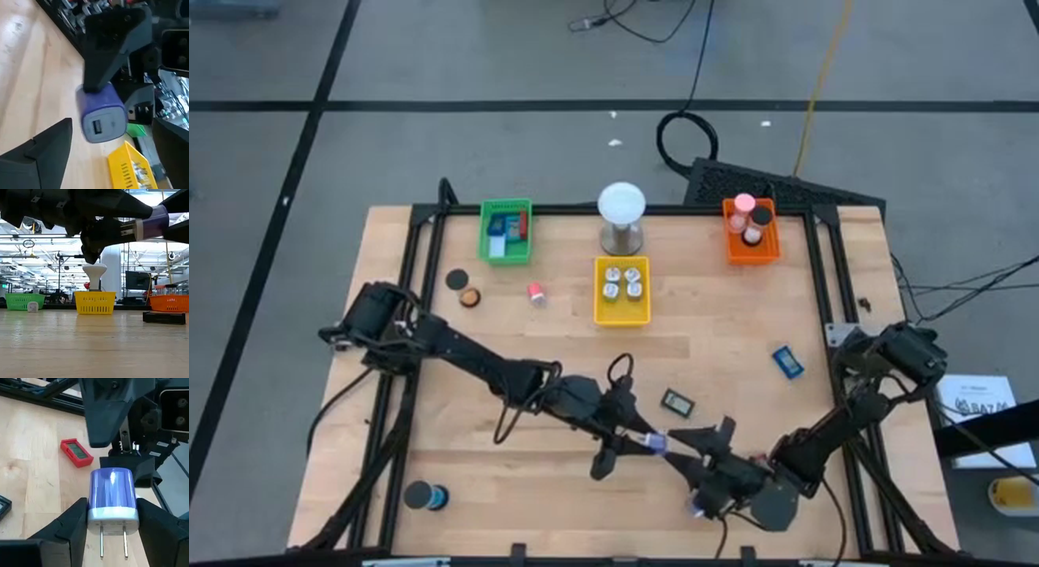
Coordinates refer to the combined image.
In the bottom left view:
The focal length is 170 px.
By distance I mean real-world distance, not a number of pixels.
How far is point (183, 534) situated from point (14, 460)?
261 millimetres

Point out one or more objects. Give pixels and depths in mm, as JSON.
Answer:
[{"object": "purple-and-white plug charger", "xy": [112, 496], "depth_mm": 89}]

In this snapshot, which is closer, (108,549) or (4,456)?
(108,549)

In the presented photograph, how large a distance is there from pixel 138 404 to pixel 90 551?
0.172 m

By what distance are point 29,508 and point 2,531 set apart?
0.040 m

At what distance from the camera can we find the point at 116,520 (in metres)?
0.084

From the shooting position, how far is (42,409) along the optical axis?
0.408 m

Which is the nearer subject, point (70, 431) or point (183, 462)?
point (70, 431)

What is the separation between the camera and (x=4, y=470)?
24.5cm

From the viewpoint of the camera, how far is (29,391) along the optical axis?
403 millimetres

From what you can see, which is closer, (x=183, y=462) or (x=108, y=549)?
(x=108, y=549)

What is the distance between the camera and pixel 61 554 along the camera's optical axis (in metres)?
0.051

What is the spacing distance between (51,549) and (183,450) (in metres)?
3.231

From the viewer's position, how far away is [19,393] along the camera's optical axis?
394 millimetres

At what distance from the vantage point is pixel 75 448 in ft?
1.059

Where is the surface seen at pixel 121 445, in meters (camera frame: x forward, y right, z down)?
(0.181, 0.029, -0.029)

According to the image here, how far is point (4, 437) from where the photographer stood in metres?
0.293

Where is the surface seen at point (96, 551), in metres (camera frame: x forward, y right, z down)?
(0.207, 0.002, 0.097)
